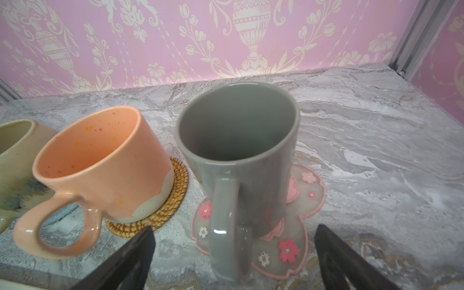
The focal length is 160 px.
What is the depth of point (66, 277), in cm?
16.6
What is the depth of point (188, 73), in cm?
45.7
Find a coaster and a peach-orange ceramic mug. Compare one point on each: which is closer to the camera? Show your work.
Coaster: pixel (123, 230), depth ≈ 18.4 cm
Peach-orange ceramic mug: pixel (104, 163), depth ≈ 12.2 cm
Compare the depths: 12.2 < 18.4
Closer to the camera: peach-orange ceramic mug
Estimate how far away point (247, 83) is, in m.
0.132
